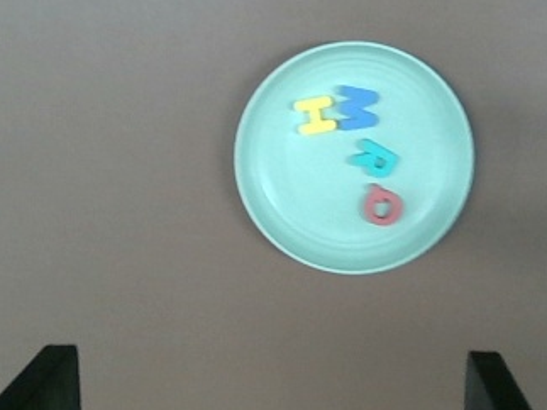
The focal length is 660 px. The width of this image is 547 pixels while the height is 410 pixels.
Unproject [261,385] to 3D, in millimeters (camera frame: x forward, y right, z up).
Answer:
(639, -10, -168)

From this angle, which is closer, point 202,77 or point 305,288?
point 202,77

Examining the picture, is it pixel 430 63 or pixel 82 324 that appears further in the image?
pixel 82 324

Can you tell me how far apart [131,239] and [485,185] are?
32.2 cm

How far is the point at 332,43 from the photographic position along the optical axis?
0.553 m

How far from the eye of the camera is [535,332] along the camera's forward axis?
606mm

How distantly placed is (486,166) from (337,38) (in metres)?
0.174

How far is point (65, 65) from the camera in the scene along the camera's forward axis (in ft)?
1.885

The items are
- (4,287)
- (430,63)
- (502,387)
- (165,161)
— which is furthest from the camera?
(4,287)

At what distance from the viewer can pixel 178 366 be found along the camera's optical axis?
0.640 metres

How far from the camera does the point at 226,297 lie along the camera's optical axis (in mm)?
619

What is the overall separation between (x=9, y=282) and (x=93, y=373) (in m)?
0.116

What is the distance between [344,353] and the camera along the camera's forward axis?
0.625 metres

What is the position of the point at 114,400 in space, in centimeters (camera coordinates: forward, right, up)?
(65.4, -15.0, -18.4)

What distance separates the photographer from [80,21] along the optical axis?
0.564 m

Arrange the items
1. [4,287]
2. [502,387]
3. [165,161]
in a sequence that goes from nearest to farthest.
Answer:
[502,387], [165,161], [4,287]

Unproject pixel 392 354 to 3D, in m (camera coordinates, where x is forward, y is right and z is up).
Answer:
(0.622, 0.111, -0.138)

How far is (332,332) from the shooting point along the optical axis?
62.1 cm

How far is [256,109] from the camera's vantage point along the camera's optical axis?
55.4 cm

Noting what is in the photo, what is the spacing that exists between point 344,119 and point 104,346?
1.016ft

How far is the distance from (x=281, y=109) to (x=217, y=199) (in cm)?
10.1

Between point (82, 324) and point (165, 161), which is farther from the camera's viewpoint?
point (82, 324)

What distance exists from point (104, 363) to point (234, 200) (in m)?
0.202
